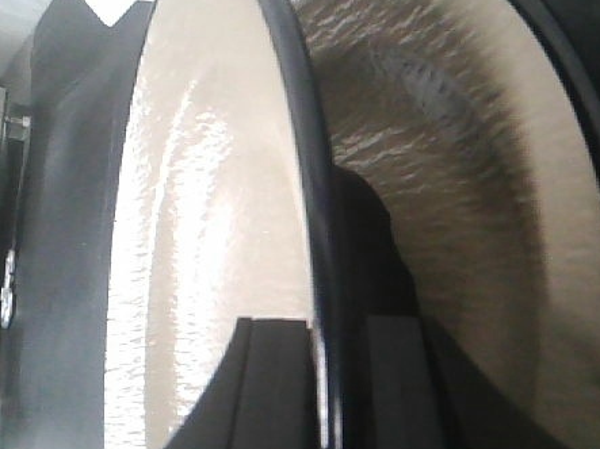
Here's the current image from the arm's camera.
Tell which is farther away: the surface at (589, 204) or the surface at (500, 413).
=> surface at (589, 204)
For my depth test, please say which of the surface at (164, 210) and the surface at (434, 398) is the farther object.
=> surface at (164, 210)
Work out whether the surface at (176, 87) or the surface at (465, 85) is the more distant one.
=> surface at (176, 87)
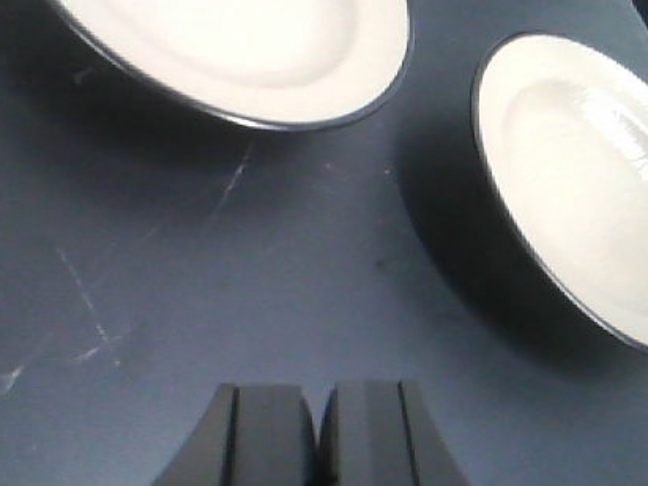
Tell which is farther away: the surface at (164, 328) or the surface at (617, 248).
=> surface at (617, 248)
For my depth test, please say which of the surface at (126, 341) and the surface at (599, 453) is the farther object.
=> surface at (599, 453)
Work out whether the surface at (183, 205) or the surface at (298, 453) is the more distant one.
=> surface at (183, 205)
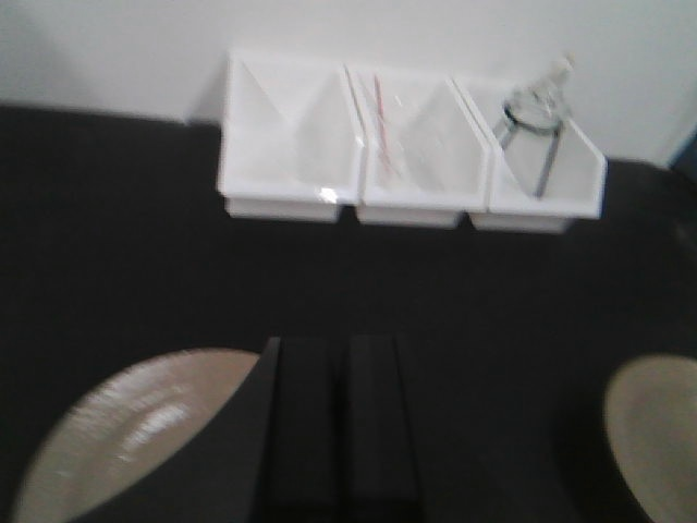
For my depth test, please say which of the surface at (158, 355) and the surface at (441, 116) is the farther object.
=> surface at (441, 116)
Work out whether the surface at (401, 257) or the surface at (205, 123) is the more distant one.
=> surface at (205, 123)
